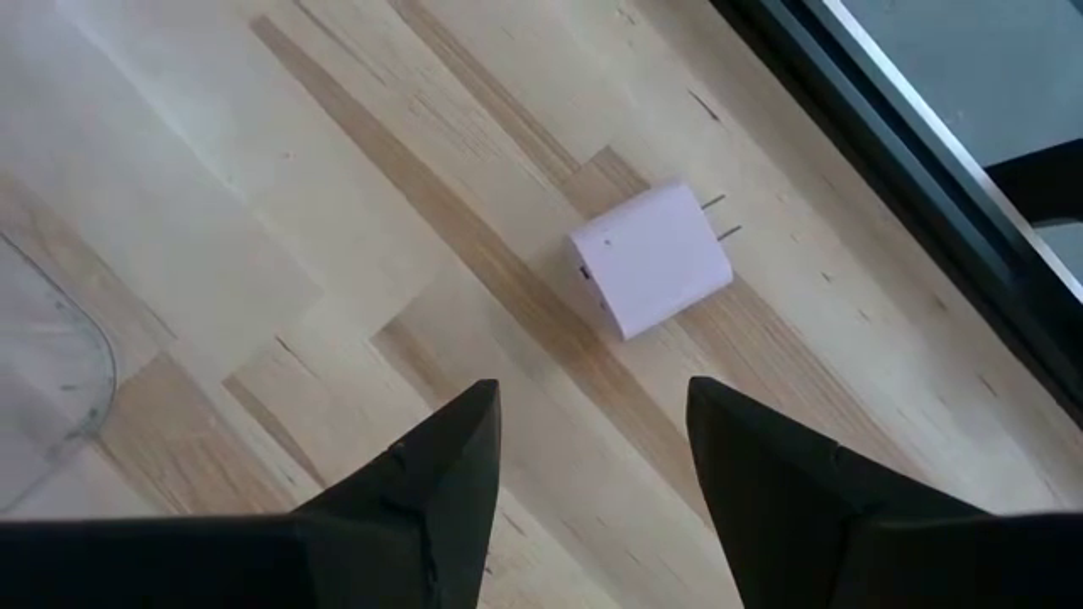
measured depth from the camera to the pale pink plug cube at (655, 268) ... 18.3cm.
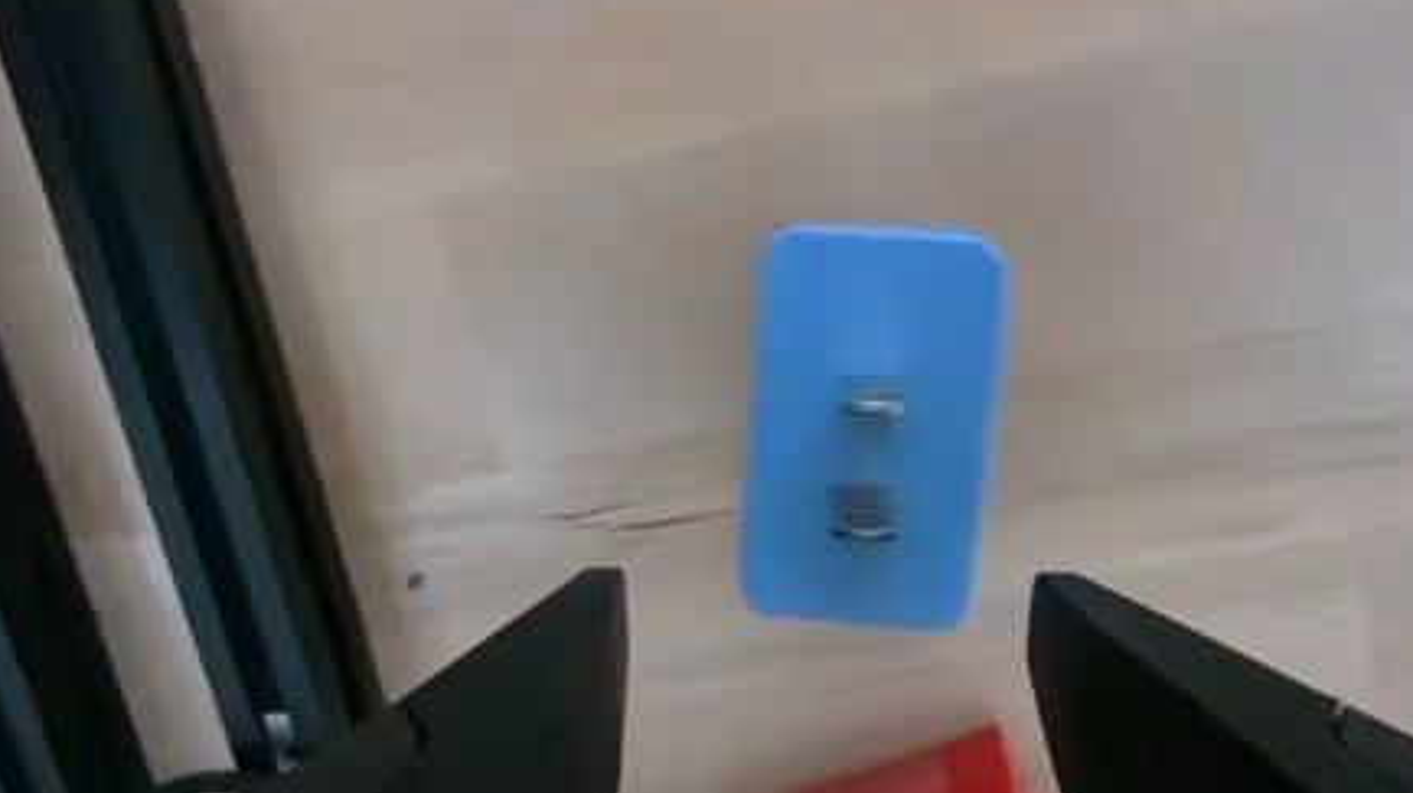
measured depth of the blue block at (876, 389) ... 12.4cm.
